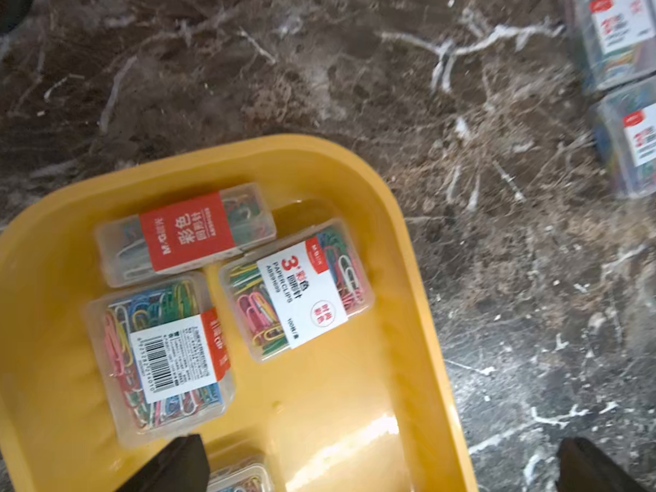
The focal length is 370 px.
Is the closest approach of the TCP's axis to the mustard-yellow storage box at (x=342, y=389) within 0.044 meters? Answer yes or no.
No
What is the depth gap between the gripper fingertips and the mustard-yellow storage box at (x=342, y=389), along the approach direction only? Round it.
Approximately 4 inches
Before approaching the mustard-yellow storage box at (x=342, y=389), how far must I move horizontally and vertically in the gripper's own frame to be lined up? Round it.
Left by 1 inch, down by 3 inches
